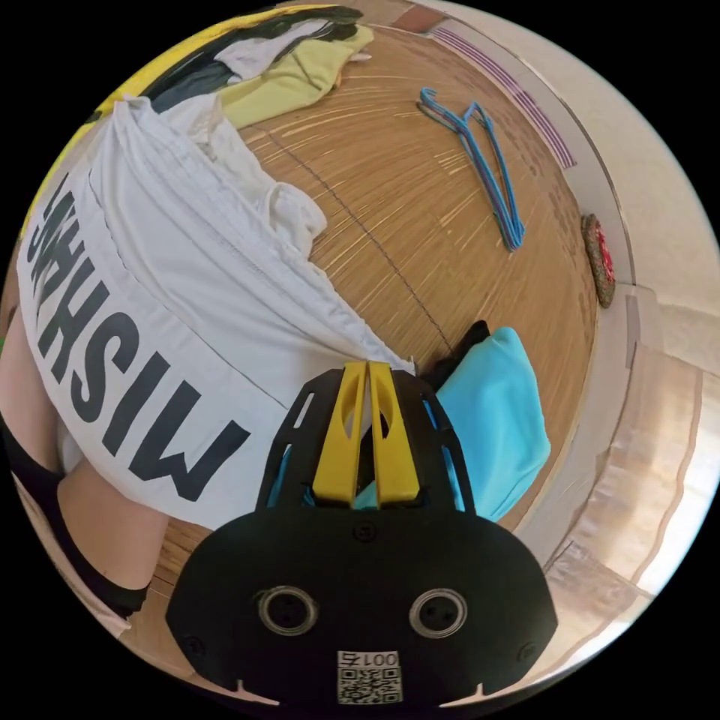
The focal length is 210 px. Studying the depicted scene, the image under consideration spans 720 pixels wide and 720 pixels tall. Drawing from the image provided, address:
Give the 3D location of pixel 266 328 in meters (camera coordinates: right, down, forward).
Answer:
(-0.076, -0.031, 0.160)

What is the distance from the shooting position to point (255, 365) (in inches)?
6.50

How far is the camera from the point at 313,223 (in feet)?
0.459

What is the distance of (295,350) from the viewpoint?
173 millimetres

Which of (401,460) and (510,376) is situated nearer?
(401,460)

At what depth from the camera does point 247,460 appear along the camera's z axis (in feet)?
0.554

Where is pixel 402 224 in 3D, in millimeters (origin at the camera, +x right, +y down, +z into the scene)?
(48, -160, 203)

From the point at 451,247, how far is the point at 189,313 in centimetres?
30.4

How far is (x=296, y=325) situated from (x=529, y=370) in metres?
0.186

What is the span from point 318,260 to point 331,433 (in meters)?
0.158

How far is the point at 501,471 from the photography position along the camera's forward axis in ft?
0.435

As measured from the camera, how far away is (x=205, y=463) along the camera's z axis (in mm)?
151

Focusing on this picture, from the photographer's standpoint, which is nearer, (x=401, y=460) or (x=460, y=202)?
(x=401, y=460)

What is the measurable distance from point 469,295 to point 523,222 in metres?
0.308

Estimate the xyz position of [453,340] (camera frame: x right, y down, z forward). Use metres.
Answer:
(0.122, -0.033, 0.256)

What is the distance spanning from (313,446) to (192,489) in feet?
0.618

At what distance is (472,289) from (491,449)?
22.7 cm

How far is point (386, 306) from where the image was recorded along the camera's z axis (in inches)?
8.29

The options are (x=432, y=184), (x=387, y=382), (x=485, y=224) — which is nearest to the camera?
(x=387, y=382)

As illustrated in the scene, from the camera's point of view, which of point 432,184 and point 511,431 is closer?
point 511,431

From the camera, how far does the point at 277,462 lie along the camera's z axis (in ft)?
0.217

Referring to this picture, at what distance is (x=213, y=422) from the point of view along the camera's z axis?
0.504ft

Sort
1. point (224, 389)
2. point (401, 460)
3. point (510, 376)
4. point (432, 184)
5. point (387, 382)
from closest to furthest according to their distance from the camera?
point (401, 460)
point (387, 382)
point (510, 376)
point (224, 389)
point (432, 184)
